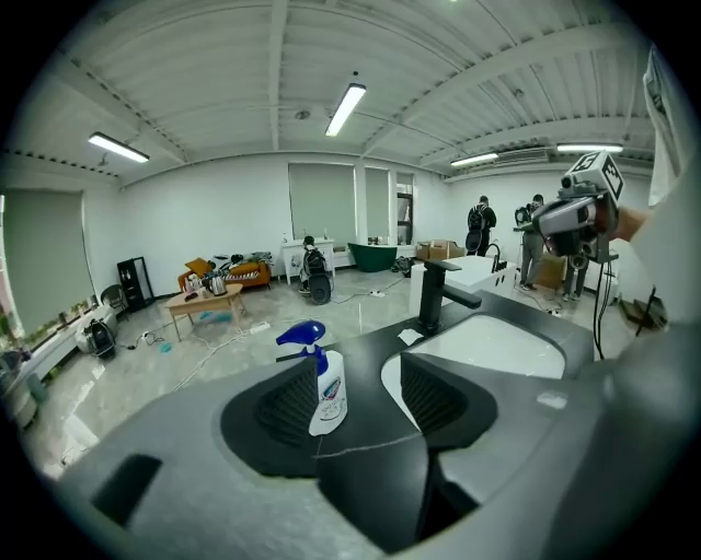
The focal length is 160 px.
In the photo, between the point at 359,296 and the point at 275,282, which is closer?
the point at 359,296

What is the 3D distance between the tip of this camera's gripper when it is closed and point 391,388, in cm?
22.0

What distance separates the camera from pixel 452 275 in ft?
4.812

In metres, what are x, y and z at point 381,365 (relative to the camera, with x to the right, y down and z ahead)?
(0.053, 0.184, 0.315)

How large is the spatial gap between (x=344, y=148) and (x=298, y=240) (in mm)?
2305

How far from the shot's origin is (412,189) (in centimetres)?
448.1

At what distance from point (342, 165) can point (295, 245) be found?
2.328 meters

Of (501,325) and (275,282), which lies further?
(275,282)

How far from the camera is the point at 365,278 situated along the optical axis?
332.1cm

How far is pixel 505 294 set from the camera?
1.751m

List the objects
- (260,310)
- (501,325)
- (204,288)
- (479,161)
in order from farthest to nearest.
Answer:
(479,161) → (260,310) → (204,288) → (501,325)

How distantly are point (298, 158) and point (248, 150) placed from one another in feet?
3.558

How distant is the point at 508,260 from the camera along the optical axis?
350.3cm

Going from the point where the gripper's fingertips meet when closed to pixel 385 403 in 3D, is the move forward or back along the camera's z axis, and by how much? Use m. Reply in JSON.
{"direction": "forward", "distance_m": 0.123}

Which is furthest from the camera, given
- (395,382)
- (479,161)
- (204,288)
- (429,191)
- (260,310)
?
(429,191)

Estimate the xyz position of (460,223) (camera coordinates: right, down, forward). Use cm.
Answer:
(335.6, -171.3, 465.5)

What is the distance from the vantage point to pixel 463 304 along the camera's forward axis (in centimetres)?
31.7

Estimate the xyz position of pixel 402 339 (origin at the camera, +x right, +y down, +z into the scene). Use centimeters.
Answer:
(11.6, 15.6, 38.6)

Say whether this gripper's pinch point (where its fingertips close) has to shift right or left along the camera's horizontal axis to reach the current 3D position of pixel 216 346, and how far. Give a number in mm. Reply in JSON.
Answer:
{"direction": "left", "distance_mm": 1470}

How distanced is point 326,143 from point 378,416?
4180mm

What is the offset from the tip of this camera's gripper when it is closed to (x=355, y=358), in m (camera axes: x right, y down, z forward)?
(-0.009, 0.126, 0.232)

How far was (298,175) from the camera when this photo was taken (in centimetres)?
324.5

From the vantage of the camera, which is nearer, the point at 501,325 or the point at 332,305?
the point at 501,325

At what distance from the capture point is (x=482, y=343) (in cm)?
34.7

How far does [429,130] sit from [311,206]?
2.943 meters

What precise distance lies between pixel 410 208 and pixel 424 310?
499.2cm

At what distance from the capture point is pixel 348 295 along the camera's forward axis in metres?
2.534
